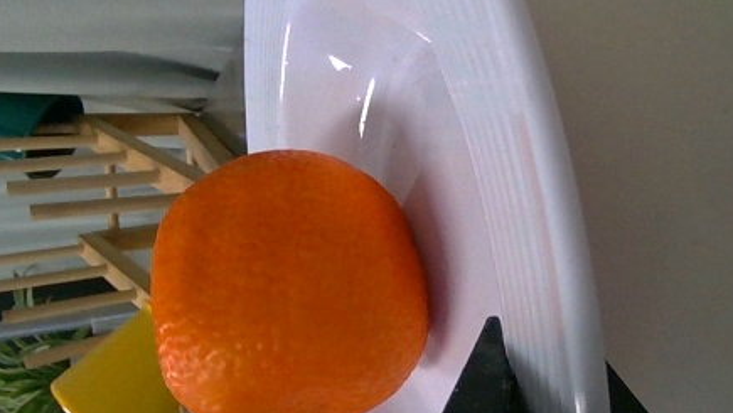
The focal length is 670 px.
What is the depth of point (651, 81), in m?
0.115
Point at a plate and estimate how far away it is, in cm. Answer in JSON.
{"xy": [393, 56], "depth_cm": 17.1}
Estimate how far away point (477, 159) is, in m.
0.083
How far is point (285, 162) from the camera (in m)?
0.157
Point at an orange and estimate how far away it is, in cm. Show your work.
Location: (292, 302)
Edges: (154, 309), (423, 274)
Size in the image = sqrt((423 - 154)^2 + (309 - 274)^2) = 271 px
Actual size: about 6.0 cm
Depth = focal length * actual size / size in the image = 670 * 6.0 / 271 = 14.8 cm
